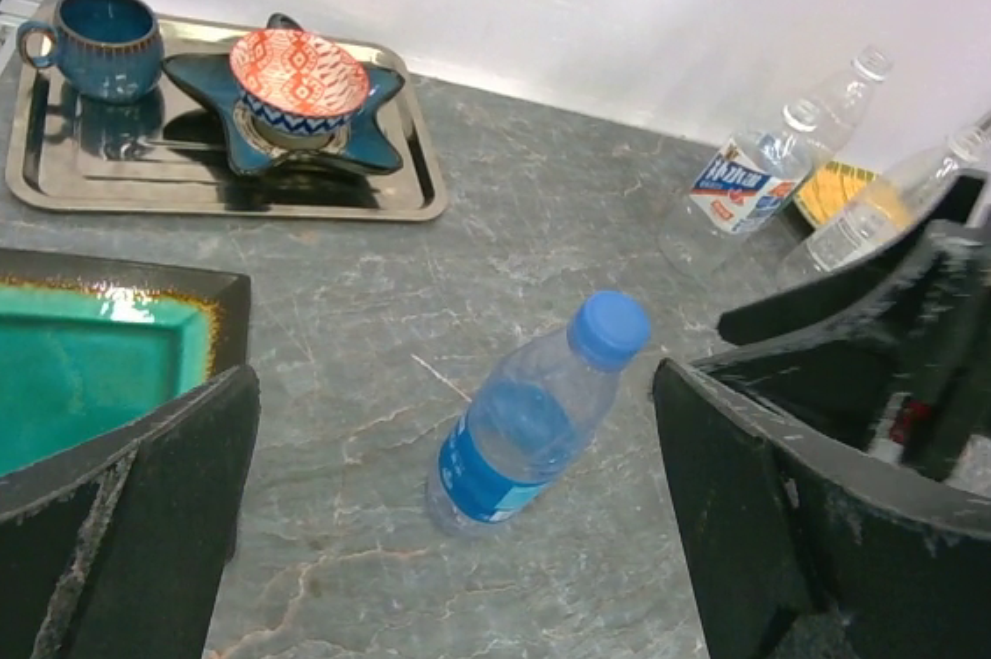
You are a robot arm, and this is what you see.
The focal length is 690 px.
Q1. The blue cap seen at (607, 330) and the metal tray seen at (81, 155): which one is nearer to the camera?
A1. The blue cap.

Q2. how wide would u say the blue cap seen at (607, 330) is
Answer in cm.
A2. ~3.0 centimeters.

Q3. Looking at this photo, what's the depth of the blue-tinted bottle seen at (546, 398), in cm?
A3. ~33.4 centimeters.

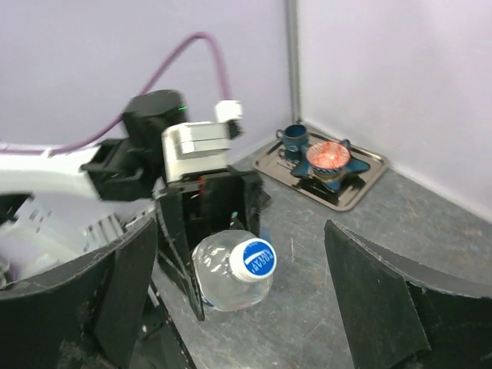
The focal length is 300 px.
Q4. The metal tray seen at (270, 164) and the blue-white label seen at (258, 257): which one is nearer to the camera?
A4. The blue-white label.

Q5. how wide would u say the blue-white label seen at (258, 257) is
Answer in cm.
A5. ~2.5 centimeters.

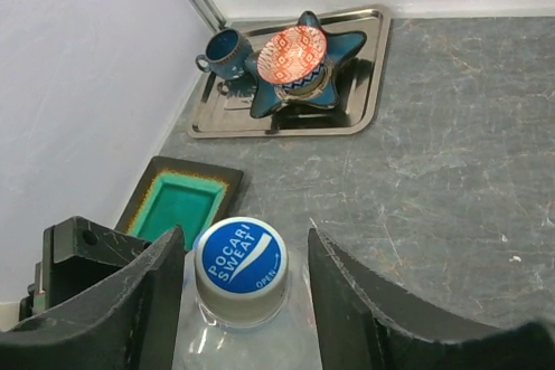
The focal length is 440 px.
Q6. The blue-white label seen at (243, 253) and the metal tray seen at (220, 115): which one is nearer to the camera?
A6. The blue-white label.

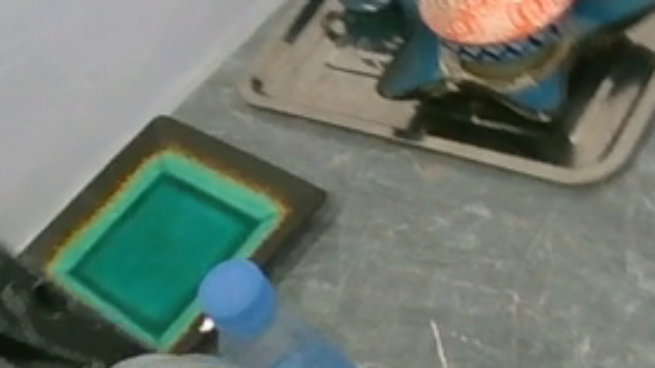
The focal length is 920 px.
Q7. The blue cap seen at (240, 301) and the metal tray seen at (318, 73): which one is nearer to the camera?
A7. The blue cap.

